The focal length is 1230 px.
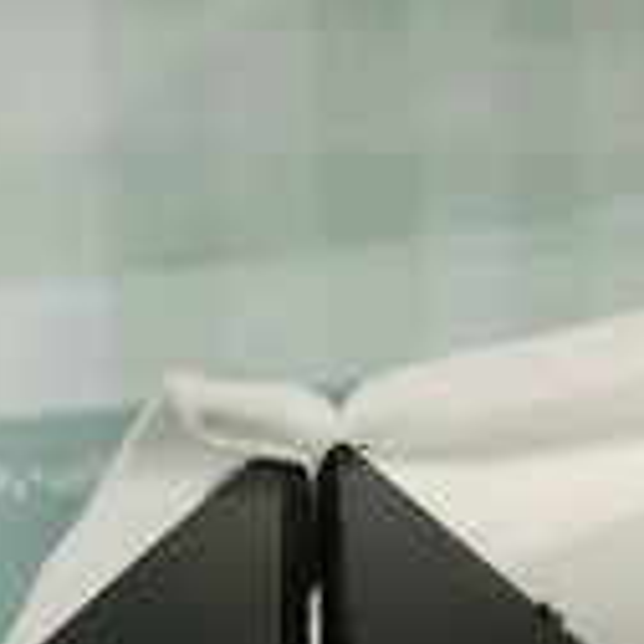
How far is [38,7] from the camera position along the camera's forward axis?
1.213 feet

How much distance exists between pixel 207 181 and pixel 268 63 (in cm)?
4.7

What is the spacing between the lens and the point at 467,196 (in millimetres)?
445

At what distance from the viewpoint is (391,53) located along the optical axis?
43.1 cm

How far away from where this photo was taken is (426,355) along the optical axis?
0.437m

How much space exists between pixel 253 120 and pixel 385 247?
0.215 feet

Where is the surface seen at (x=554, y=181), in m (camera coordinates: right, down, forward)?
(0.088, -0.053, 0.464)

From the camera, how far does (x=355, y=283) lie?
423mm

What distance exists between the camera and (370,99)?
427 mm

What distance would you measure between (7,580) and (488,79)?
0.796 feet

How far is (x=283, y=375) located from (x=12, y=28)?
139 millimetres

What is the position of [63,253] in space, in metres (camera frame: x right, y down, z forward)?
(-0.078, -0.021, 0.373)

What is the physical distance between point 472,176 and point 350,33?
0.069m

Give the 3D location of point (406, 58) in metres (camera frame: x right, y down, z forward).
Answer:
(0.030, -0.094, 0.434)

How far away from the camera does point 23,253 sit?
0.367 meters

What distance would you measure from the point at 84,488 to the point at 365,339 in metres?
0.109

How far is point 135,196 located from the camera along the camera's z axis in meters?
0.385

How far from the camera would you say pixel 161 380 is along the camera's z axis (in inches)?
15.27
